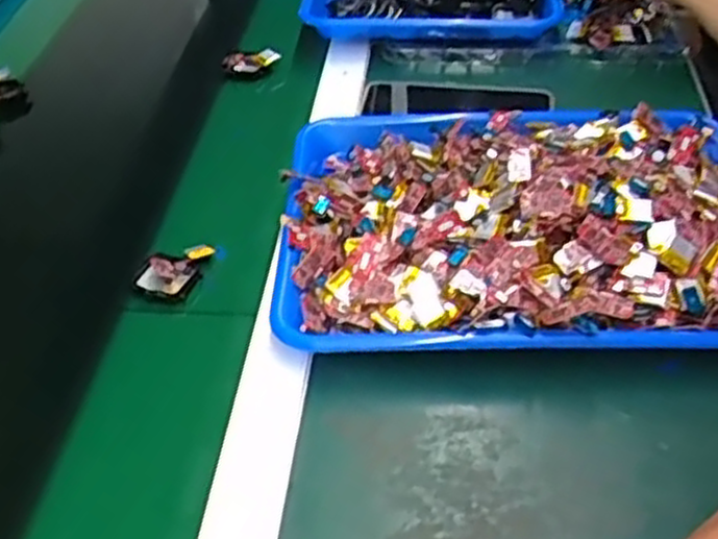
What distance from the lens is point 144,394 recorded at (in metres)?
0.51

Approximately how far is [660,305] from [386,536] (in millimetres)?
208

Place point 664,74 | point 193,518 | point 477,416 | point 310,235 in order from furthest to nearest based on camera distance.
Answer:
point 664,74 → point 310,235 → point 477,416 → point 193,518

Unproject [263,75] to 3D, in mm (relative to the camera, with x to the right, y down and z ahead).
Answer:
(-91, -185, 791)

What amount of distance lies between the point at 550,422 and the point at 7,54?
6.674 feet

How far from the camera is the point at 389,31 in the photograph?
30.59 inches

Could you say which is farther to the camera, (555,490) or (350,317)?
(350,317)

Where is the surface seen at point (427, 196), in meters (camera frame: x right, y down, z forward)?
(0.049, -0.052, 0.596)

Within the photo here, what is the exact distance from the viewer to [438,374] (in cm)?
49.5

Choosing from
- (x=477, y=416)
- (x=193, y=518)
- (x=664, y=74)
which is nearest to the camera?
(x=193, y=518)

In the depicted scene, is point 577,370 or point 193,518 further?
point 577,370

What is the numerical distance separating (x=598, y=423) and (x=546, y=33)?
441 millimetres

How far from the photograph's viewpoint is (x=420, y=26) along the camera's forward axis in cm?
76.6

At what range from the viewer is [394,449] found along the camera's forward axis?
475mm

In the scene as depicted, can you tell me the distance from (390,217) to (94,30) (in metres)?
1.69

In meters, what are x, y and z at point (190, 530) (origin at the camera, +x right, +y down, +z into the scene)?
(-0.088, 0.136, 0.435)

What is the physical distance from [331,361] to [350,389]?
0.066ft

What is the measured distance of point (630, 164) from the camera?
56.2cm

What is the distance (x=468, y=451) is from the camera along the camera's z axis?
0.47 m

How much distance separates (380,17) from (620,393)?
0.44 metres

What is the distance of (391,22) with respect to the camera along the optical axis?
769 mm

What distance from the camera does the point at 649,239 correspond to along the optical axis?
1.638 ft
